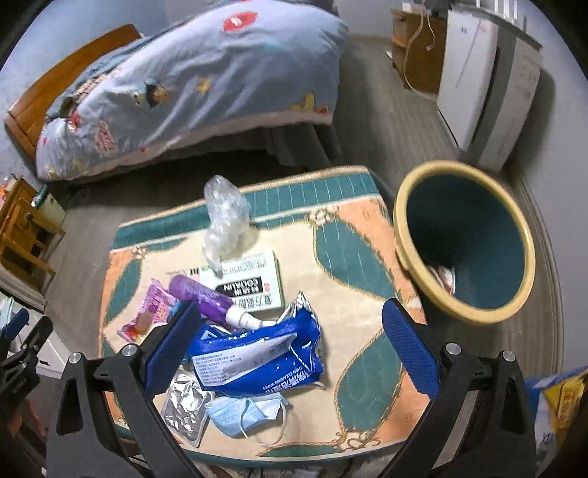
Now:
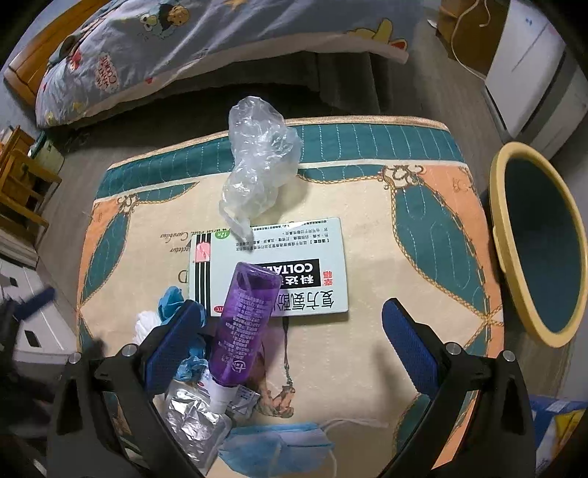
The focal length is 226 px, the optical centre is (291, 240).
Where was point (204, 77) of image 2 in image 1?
[187, 147]
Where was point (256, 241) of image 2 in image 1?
[224, 270]
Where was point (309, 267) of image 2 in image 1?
[255, 282]
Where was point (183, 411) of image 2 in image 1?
[182, 389]
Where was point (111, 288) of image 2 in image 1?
[129, 311]
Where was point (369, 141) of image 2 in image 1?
[300, 195]
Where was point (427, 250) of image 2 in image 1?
[340, 264]
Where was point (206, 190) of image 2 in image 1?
[194, 241]
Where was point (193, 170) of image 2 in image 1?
[184, 228]
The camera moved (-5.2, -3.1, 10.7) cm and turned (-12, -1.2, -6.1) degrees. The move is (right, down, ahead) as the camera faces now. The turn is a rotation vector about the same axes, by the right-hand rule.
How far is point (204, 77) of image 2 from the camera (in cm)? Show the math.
Same point in image 1: (187, 147)
Lens distortion: too large to triangulate
Estimated depth ≈ 40.2 cm
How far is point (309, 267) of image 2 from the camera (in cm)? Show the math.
Same point in image 1: (255, 282)
Lens distortion: small
Corrected for the turn = (255, 282) rotated by (12, 1.2, 6.1) degrees = (259, 230)
Shift in x = 259 − 309 = -50 px
Pixels from centre = 259 − 291 = -32 px
Depth = (focal length × move right − pixels from centre × move ahead) / shift = (226 × (-5.2) − (-32) × 10.7) / (-50) = (-1175.2 − (-342.4)) / (-50) = -832.8 / (-50) = 16.7 cm
